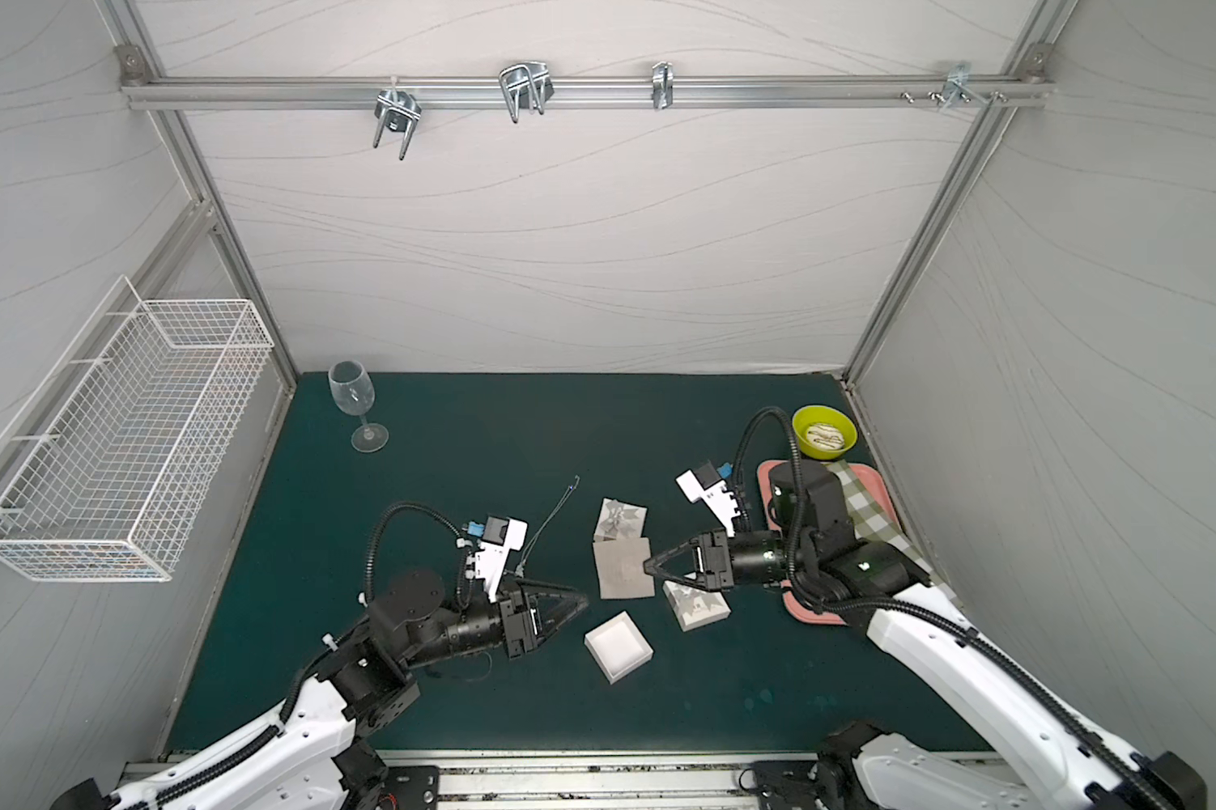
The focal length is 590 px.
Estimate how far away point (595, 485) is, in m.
1.07
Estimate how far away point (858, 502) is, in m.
1.03
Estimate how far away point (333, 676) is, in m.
0.57
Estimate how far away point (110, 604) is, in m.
0.75
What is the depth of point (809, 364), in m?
1.28
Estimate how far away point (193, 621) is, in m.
0.91
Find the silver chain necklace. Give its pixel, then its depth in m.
(542, 528), 1.012 m
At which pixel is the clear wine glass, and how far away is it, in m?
(350, 383), 0.988 m
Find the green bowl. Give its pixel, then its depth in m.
(821, 432), 1.108 m
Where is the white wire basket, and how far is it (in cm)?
(109, 464), 70.1 cm
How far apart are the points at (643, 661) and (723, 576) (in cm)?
28.9
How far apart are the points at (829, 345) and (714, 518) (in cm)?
72.7
